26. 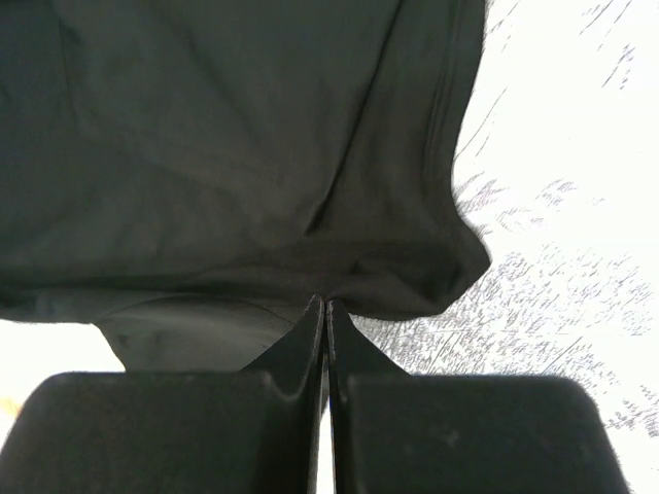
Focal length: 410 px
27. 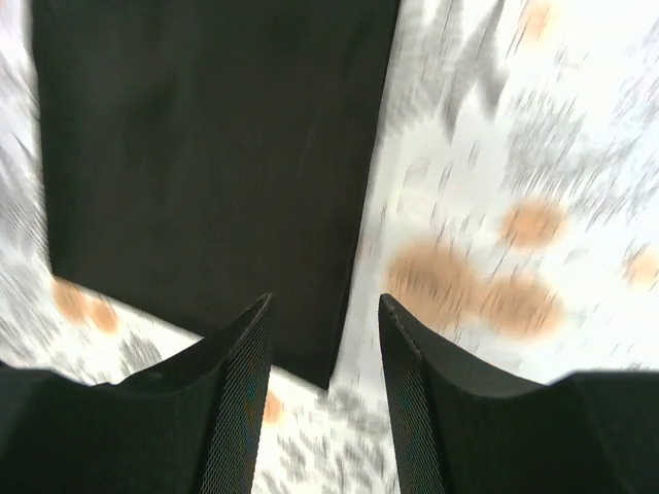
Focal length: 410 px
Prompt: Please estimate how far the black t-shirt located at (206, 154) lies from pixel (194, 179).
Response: 0.018 m.

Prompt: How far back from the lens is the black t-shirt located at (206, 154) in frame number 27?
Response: 0.233 m.

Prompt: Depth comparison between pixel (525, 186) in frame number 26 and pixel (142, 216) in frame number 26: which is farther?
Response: Pixel (142, 216) in frame number 26.

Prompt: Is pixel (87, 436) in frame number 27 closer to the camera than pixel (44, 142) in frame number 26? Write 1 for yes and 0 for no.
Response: 1

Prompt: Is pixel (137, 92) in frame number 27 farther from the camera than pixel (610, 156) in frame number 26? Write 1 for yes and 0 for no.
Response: 1

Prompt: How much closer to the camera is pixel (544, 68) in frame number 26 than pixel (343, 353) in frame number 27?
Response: 0.065 m.

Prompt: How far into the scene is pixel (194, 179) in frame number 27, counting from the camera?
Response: 0.241 m.

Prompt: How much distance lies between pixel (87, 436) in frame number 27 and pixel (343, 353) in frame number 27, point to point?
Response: 0.194 m.

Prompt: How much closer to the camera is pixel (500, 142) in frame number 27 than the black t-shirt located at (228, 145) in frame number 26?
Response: 0.034 m.

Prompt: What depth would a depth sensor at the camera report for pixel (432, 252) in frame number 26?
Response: 0.199 m.

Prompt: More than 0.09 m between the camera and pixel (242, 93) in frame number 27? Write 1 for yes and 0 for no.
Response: 1

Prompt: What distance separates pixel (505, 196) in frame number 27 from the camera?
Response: 0.175 m.

